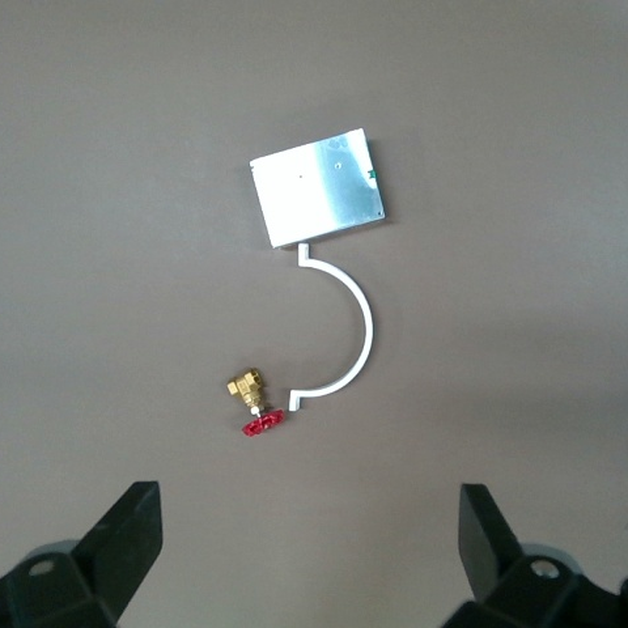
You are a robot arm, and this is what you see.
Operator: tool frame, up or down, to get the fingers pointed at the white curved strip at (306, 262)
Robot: up
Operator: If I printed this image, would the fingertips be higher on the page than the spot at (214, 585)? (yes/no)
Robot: yes
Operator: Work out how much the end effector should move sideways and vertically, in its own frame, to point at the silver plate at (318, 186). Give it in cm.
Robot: left by 1.6 centimeters; up by 17.3 centimeters
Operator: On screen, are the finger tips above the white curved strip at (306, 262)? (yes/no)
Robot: no
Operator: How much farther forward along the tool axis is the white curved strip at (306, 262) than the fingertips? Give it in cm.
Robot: 42.8 centimeters
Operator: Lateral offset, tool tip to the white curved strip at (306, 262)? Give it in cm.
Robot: left by 3.1 centimeters
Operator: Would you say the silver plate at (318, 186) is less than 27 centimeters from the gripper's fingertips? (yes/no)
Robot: no
